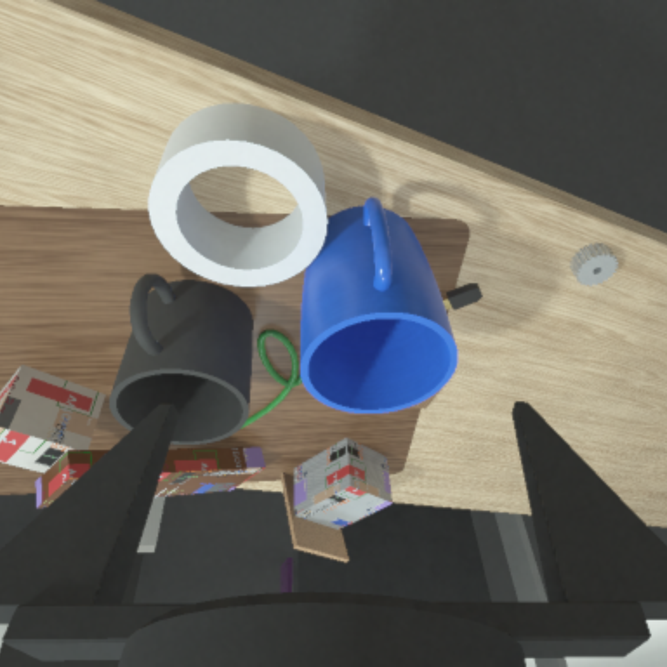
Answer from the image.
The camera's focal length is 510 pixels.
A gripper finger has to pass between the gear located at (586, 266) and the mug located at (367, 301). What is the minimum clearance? Around 13.4 cm
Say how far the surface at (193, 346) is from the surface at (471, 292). Around 22.8 cm
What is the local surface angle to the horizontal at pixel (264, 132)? Around 90°
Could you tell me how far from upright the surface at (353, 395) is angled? Around 0°
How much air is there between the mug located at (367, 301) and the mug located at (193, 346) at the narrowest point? Around 5.9 cm
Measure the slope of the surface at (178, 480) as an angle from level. Around 20°
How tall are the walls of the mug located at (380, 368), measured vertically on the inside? Around 11.7 cm
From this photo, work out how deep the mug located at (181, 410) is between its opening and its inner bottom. Around 8.5 cm
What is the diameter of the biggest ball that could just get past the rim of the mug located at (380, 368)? Around 9.0 cm
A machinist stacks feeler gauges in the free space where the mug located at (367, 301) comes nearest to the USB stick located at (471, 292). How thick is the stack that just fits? Around 4.1 cm
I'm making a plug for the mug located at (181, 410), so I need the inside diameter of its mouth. Around 8.7 cm
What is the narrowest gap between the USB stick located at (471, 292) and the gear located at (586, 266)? Around 7.9 cm
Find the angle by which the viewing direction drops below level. Around 43°
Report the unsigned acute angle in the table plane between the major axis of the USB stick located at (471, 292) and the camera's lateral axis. Around 28°
